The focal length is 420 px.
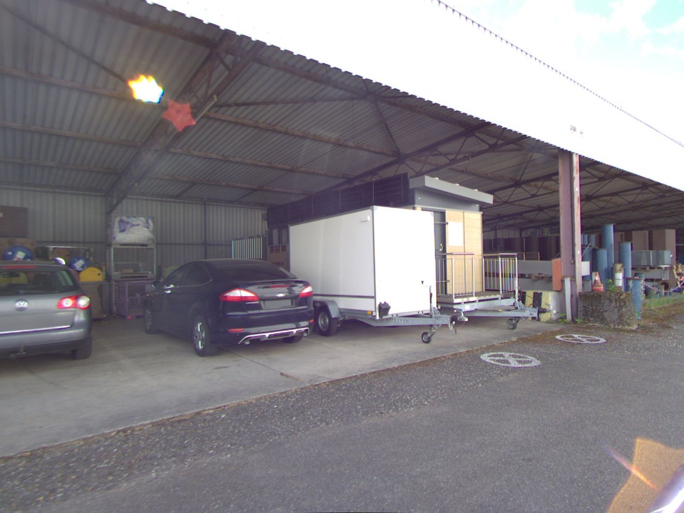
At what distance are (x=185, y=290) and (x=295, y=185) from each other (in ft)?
36.1

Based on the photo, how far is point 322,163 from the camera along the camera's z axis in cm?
1517

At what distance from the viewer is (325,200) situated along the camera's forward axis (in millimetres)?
12236

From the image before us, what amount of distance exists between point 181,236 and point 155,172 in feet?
13.0

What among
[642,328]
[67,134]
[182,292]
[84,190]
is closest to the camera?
[182,292]

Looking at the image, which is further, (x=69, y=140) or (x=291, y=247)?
(x=69, y=140)

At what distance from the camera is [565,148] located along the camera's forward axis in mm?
9980

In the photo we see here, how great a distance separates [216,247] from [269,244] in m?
5.28

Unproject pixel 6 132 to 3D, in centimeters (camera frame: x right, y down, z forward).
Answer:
(-852, -303, 1104)

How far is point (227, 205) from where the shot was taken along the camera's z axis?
64.1ft

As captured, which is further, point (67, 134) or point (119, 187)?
point (119, 187)

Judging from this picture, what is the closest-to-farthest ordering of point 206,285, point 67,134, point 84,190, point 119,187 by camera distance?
point 206,285
point 67,134
point 119,187
point 84,190

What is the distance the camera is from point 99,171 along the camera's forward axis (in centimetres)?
1408

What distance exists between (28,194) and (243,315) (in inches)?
531

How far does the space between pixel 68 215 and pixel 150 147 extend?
6.10m

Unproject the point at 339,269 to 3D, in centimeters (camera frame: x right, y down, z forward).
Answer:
(-6, 25, 833)

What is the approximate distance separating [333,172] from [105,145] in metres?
7.50

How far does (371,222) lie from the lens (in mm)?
7536

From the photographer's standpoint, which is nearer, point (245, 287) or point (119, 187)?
point (245, 287)

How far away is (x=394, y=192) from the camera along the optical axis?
9.86 m

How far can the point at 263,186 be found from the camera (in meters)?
17.4

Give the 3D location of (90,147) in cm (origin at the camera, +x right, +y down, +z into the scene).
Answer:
(-714, -299, 1226)

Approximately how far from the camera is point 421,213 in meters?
8.12
